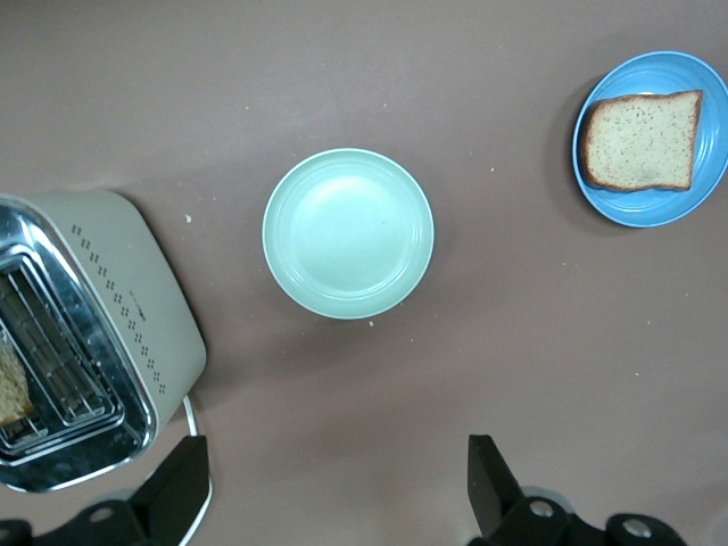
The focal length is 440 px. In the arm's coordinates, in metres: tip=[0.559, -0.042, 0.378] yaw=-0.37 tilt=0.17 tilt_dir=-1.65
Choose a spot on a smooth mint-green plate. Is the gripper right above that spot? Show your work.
Smooth mint-green plate: at (347, 221)
Where the gripper would land: (342, 250)
Error right in the image ≈ 0.007 m
Error up in the image ≈ 0.035 m
Image right, in the arm's axes = (cos(yaw), sin(yaw)) = (cos(-0.37), sin(-0.37)) = (0.932, -0.362)
Image up, in the arm's axes = (-sin(yaw), cos(yaw)) = (0.362, 0.932)
Move = error right × image right + error up × image up = 0.007 × (0.932, -0.362) + 0.035 × (0.362, 0.932) = (0.019, 0.030) m
Goal = tip + move = (0.559, -0.042) + (0.019, 0.030) = (0.578, -0.012) m
Length of the move = √(0.019² + 0.030²) = 0.036 m
Lined up (within 0.02 m)? 0.036 ≥ 0.02, so no
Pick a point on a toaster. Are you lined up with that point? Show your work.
Toaster: at (99, 332)
Where the gripper would land: (342, 250)
Error right in the image ≈ -0.199 m
Error up in the image ≈ -0.028 m
Image right, in the arm's axes = (cos(yaw), sin(yaw)) = (cos(-0.37), sin(-0.37)) = (0.932, -0.362)
Image up, in the arm's axes = (-sin(yaw), cos(yaw)) = (0.362, 0.932)
Move = error right × image right + error up × image up = -0.199 × (0.932, -0.362) + (-0.028) × (0.362, 0.932) = (-0.196, 0.046) m
Goal = tip + move = (0.559, -0.042) + (-0.196, 0.046) = (0.363, 0.004) m
Length of the move = √((-0.196)² + 0.046²) = 0.201 m
Lined up (within 0.02 m)? 0.201 ≥ 0.02, so no
